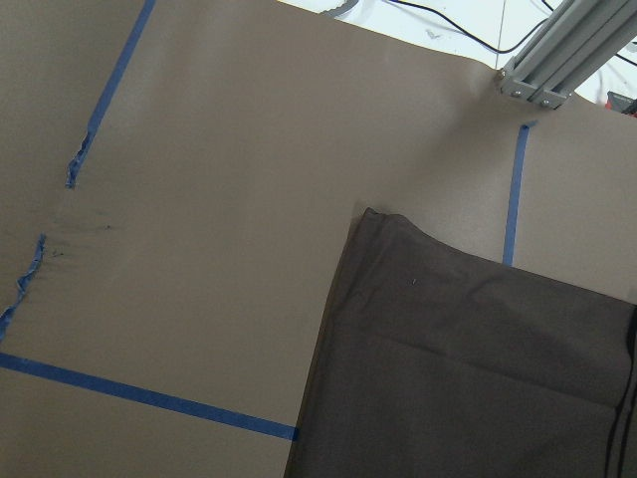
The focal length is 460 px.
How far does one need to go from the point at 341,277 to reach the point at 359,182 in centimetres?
9.4

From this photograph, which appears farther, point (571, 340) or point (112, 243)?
point (571, 340)

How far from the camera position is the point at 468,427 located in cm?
38.5

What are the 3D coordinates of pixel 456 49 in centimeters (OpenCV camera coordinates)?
(18.8, -26.4, 63.5)

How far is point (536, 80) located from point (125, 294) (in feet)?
1.42

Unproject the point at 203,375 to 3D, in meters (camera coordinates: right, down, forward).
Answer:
(-0.091, 0.106, 0.366)

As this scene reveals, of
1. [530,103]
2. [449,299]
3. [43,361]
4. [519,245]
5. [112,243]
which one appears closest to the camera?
[43,361]

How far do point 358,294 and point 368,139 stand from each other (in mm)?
153

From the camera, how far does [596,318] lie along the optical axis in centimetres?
43.2

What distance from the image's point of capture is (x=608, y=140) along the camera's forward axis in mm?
495

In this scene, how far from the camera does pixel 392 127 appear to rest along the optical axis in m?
0.46

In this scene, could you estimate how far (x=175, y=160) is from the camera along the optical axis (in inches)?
16.30

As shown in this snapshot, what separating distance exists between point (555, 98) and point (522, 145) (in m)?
0.06

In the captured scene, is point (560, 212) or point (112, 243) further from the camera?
point (560, 212)

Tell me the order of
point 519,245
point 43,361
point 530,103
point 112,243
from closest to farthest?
point 43,361 < point 112,243 < point 519,245 < point 530,103

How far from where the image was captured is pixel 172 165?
1.353 feet

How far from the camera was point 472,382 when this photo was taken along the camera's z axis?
39.6 cm

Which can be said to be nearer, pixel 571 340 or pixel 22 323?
pixel 22 323

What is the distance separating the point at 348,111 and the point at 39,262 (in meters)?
0.30

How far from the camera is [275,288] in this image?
395 millimetres

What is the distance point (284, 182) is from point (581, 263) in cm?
29.7

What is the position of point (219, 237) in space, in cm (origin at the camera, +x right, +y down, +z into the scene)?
(-8.6, -0.4, 40.0)

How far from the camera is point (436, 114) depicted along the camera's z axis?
471mm
